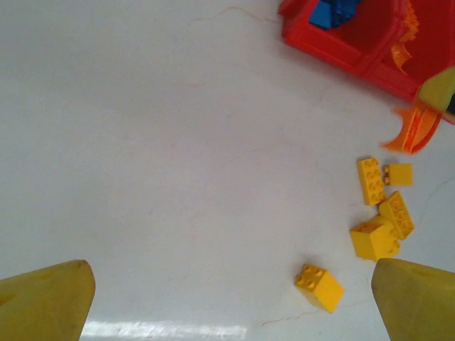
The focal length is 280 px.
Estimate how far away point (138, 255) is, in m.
0.252
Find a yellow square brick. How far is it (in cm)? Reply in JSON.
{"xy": [397, 173], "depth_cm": 39.8}
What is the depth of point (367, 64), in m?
0.351
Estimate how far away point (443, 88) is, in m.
0.202
